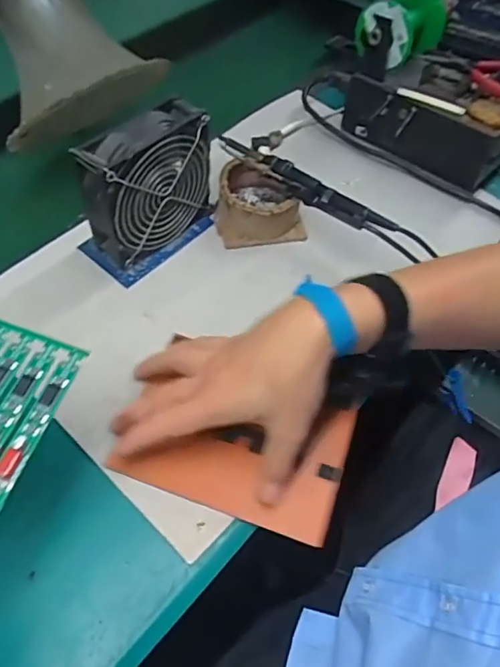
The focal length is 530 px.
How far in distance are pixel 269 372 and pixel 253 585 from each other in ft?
1.094

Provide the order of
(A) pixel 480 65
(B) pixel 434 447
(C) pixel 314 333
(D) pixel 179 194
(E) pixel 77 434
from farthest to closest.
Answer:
(B) pixel 434 447
(A) pixel 480 65
(D) pixel 179 194
(E) pixel 77 434
(C) pixel 314 333

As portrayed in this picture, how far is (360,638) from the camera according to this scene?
43.7cm

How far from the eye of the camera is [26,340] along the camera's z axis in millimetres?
343

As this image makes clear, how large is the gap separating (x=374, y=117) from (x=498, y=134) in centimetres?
13.7

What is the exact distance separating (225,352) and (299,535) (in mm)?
142

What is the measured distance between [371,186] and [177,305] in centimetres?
27.6

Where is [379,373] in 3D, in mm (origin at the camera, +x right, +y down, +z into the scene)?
(97, 30, 397)

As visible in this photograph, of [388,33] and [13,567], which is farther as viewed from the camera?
[388,33]

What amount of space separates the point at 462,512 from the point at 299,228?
0.302 meters

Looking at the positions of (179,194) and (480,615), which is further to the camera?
(179,194)

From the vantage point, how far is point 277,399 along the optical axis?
35.6cm

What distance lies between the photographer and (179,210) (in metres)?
0.508

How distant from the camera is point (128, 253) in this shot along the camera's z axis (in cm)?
49.9

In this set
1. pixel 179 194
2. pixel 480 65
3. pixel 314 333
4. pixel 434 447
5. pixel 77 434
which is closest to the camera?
pixel 314 333

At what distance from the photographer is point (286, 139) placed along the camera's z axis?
0.612 metres

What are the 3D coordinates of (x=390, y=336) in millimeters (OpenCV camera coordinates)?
(97, 2, 367)

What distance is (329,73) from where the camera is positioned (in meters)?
0.643

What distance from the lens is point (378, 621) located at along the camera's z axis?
0.425 meters

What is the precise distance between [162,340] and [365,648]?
30.4 centimetres

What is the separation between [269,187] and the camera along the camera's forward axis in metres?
0.573

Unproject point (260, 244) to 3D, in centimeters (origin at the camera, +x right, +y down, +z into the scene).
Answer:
(1.1, -9.0, 53.6)

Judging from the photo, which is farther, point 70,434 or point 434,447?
point 434,447
